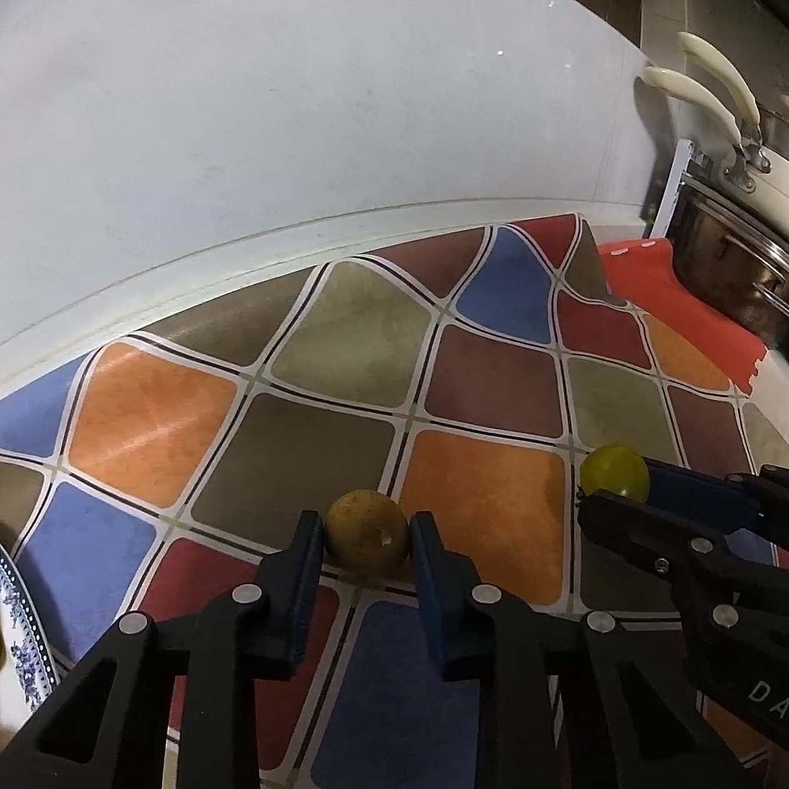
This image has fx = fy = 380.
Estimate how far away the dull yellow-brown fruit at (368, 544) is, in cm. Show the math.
True size ≈ 3.0 cm
Edges: (362, 489), (373, 581)
Size in the image = √((373 − 362)² + (581 − 489)²) = 93 px
Distance from the camera = focal length × true size ÷ size in the image = 380 × 3.0 ÷ 93 = 12.3 cm
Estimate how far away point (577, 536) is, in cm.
13.1
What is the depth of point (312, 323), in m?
0.17
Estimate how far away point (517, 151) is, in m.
0.20
